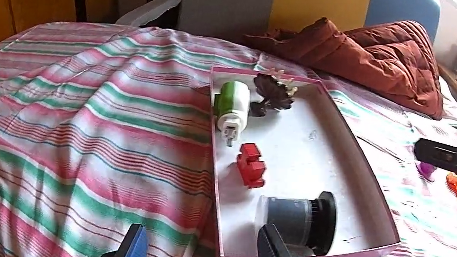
To put the dark lens-like cylinder at (301, 219) dead centre, is aiming the camera a bit more to the left the correct fix? Answer: no
If the two objects were slid sideways until they lined up along the camera's line of sight, which would be blocked from view, the green-white cylinder at (231, 107) or the dark lens-like cylinder at (301, 219)? Answer: the green-white cylinder
If you stood where the camera is, facing the same way, which way, right or left, would you turn your head to look straight at the dark lens-like cylinder at (301, 219)? Answer: right
If this photo were flipped left-to-right, on which side would the pink-rimmed tray at (321, 156) appear, left or right? Answer: left
